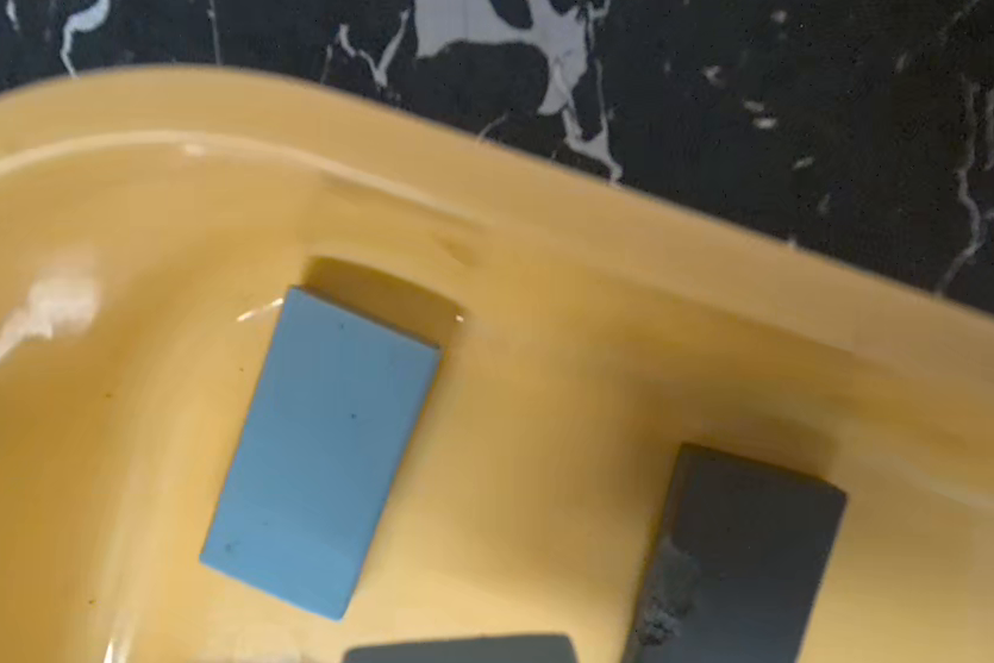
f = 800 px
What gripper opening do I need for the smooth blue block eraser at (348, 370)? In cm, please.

2.3 cm

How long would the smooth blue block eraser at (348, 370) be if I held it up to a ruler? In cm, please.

4.3 cm

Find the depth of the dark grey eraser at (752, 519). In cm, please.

12.0 cm

